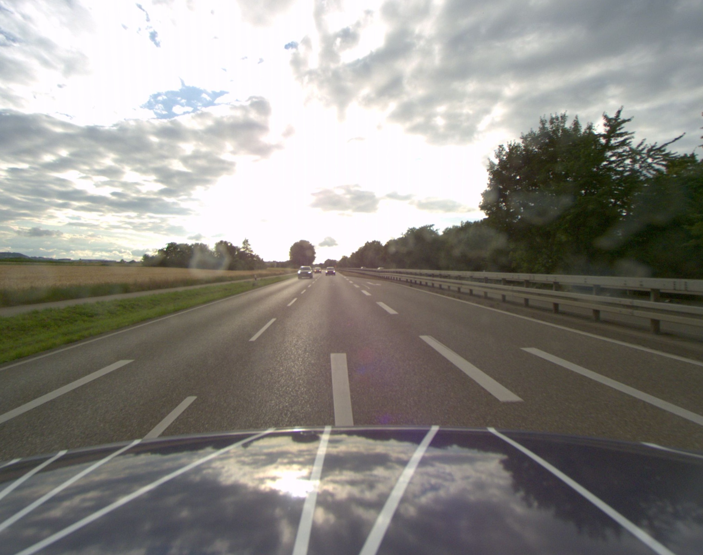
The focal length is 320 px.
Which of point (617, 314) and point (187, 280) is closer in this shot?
point (617, 314)

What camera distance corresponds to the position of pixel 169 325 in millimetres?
9194

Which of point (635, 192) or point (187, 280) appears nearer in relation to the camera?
point (635, 192)

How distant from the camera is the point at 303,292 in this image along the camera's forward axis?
65.0 ft

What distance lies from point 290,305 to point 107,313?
8172 mm

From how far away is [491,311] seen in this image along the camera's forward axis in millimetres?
11029

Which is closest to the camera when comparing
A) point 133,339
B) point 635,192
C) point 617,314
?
point 617,314

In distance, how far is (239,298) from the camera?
17.2 metres

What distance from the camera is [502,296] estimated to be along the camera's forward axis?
437 inches

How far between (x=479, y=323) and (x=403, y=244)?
197ft

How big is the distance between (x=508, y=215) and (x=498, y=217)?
0.91 m

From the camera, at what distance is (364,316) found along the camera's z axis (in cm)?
1040

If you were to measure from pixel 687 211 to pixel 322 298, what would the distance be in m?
28.8

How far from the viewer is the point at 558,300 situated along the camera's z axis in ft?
27.8

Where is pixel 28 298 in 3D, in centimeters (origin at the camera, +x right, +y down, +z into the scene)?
(-1528, 101, 1392)

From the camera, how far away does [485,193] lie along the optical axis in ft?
96.5

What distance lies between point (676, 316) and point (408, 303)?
28.2 ft

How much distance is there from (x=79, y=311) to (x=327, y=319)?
1075 centimetres

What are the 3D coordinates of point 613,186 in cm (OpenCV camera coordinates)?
(1576, -554, 2029)

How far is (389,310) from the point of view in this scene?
11424mm

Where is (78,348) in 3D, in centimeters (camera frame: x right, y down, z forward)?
(-602, 157, 658)

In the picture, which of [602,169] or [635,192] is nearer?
[635,192]

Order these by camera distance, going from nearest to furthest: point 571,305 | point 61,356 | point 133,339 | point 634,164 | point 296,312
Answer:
1. point 61,356
2. point 133,339
3. point 571,305
4. point 296,312
5. point 634,164
